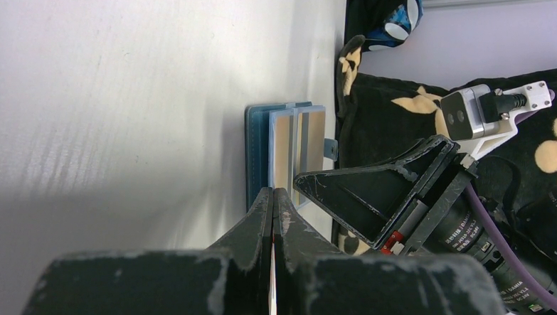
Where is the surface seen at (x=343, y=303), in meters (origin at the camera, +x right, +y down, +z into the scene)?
(0.006, 0.014, 0.030)

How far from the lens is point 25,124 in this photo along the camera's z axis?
0.242 ft

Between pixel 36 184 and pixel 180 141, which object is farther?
pixel 180 141

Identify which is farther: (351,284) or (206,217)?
(206,217)

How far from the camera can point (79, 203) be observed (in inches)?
3.49

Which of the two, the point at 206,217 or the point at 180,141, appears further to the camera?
the point at 206,217

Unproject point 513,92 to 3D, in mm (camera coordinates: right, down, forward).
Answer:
(182, -50, 236)

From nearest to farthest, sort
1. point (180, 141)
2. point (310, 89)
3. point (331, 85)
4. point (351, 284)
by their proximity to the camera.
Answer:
point (351, 284) < point (180, 141) < point (310, 89) < point (331, 85)

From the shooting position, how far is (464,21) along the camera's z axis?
2.430 ft

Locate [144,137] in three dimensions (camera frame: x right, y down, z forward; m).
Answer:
(-0.049, -0.007, 0.111)

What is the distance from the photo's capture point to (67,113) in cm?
8.4

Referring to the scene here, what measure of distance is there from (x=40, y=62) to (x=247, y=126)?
12.2cm

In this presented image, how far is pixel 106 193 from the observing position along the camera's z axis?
97 millimetres

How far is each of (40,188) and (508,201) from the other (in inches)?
22.19

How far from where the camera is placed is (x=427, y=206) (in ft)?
0.752

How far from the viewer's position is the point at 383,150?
19.00 inches

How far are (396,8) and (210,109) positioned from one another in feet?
2.282

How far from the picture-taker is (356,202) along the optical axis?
24.3 centimetres

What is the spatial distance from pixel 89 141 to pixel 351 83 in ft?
1.642

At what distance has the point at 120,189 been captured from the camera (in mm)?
103

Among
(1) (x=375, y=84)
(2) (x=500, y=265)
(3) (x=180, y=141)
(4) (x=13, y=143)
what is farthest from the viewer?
(1) (x=375, y=84)

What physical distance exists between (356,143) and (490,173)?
20.6cm

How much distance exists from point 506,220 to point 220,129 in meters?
0.220
